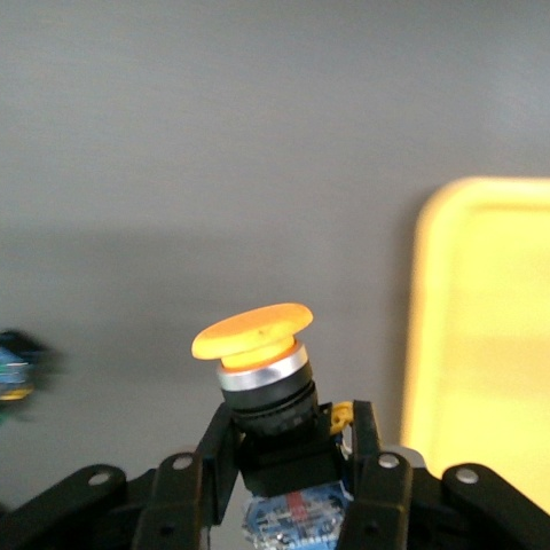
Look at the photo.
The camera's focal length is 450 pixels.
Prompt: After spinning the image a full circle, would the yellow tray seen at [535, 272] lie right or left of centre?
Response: right

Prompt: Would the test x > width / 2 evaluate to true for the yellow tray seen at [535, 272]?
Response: yes

